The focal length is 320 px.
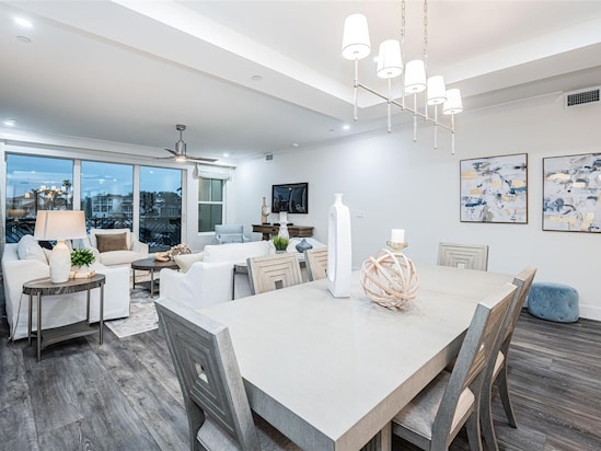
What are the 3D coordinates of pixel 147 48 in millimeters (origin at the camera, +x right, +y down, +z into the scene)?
(-1184, -1369, 2466)

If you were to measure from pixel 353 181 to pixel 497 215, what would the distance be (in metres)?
2.39

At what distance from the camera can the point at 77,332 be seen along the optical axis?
2849 mm

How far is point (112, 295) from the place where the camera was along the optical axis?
11.1ft

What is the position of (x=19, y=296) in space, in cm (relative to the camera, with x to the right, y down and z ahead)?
(-257, 65, 293)

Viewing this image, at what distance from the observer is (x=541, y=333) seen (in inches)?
124

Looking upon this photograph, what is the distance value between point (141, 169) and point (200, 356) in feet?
24.0

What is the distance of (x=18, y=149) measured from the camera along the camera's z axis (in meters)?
5.66

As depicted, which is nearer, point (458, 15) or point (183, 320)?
point (183, 320)

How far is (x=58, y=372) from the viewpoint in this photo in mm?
2396

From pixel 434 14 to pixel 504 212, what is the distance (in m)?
2.69

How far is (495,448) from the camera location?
4.82 feet

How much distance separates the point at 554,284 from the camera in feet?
11.7

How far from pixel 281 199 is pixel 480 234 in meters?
4.03

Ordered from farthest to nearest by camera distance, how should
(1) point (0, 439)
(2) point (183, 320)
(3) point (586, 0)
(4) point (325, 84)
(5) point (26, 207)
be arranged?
(5) point (26, 207)
(4) point (325, 84)
(3) point (586, 0)
(1) point (0, 439)
(2) point (183, 320)

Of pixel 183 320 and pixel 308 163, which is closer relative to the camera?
pixel 183 320

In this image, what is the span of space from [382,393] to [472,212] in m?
4.07

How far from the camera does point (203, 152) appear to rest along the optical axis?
748 centimetres

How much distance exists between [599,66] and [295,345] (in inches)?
152

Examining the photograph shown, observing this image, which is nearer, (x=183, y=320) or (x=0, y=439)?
(x=183, y=320)

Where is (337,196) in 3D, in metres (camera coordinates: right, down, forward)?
(0.20, -0.15, 1.68)

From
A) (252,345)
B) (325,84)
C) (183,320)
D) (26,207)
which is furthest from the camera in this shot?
(26,207)

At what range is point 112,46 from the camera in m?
2.70
